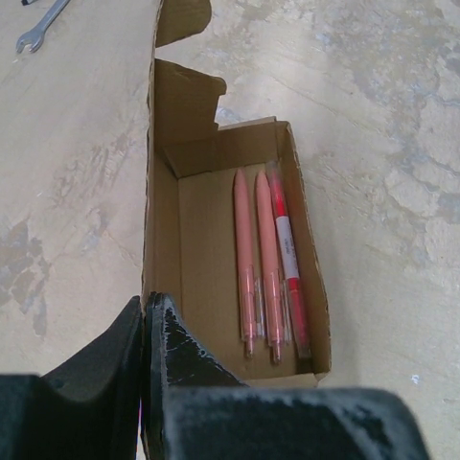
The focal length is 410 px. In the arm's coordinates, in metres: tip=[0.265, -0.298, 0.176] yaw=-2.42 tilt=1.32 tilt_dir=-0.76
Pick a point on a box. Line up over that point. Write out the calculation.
Box: at (197, 149)
Where the gripper would land: (238, 368)
Gap right in the image: about -0.014 m
Gap up in the image: about 0.159 m
Image right, in the arm's axes = (cos(yaw), sin(yaw)) = (cos(-2.42), sin(-2.42)) = (-0.751, -0.661)
Image up, in the arm's axes = (-sin(yaw), cos(yaw)) = (0.661, -0.751)
Move = gap right * image right + gap up * image up = -0.014 * (-0.751, -0.661) + 0.159 * (0.661, -0.751) = (0.116, -0.110) m
Target = tip + move = (0.265, -0.298) + (0.116, -0.110) = (0.381, -0.408) m
Distance to move = sqrt(0.116^2 + (-0.110)^2) = 0.160 m
Lined up to begin with (within 0.02 m)? 0.160 >= 0.02, so no
